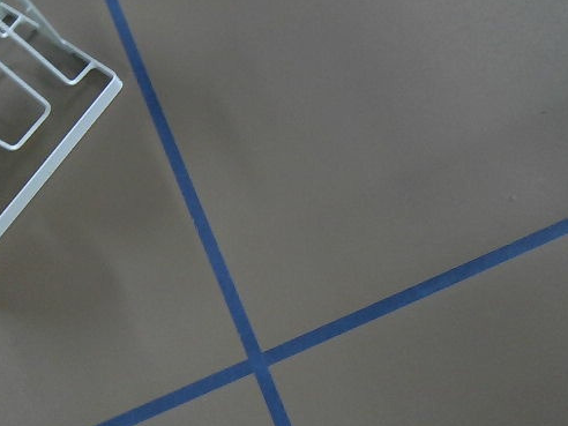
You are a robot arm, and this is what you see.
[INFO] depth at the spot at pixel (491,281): 35.1 cm
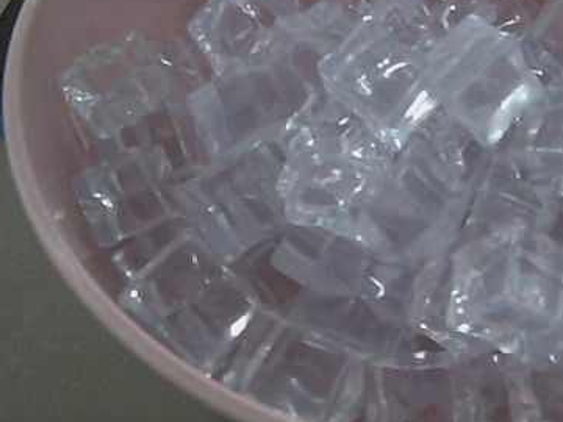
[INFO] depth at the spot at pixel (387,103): 18.0 cm
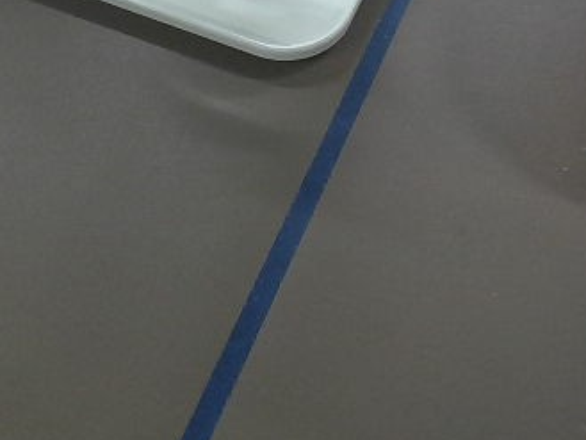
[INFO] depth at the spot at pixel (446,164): 36.0 cm
